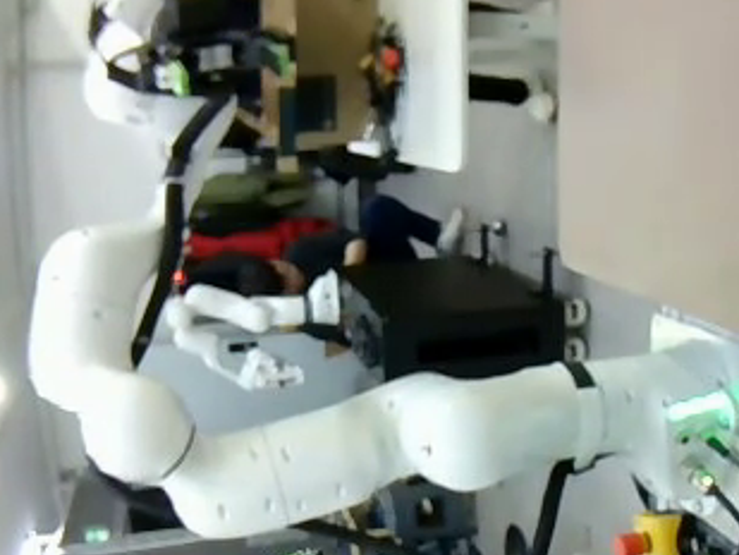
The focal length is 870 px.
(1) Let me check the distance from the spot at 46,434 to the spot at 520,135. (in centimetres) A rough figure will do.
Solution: 380
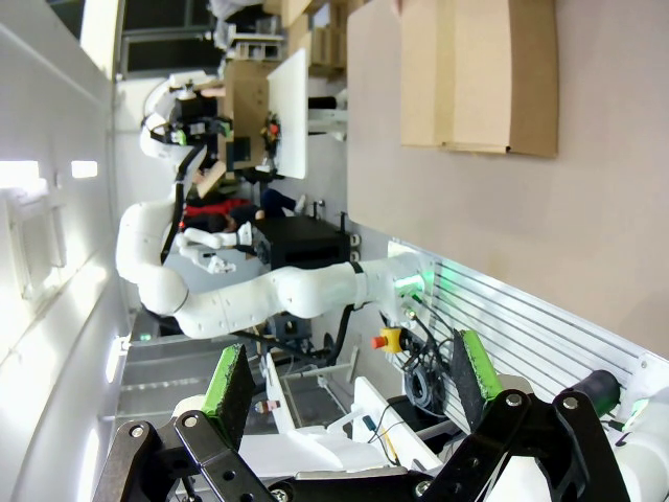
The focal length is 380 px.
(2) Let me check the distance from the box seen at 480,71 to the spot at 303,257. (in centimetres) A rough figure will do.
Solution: 251
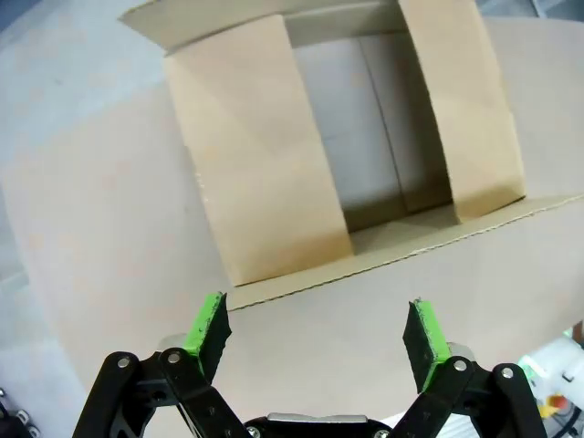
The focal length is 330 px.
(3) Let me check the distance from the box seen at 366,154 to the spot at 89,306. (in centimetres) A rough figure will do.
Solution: 46
